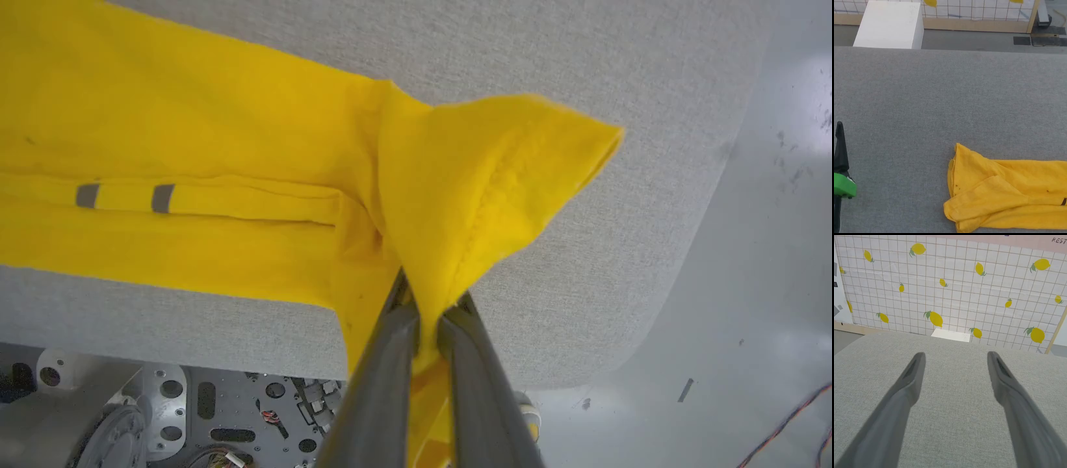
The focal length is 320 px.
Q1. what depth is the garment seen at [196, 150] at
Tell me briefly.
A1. Approximately 14.2 centimetres.

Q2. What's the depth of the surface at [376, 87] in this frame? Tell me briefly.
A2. Close to 14.9 centimetres.

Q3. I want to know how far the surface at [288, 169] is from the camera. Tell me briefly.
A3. 15.2 centimetres, roughly.

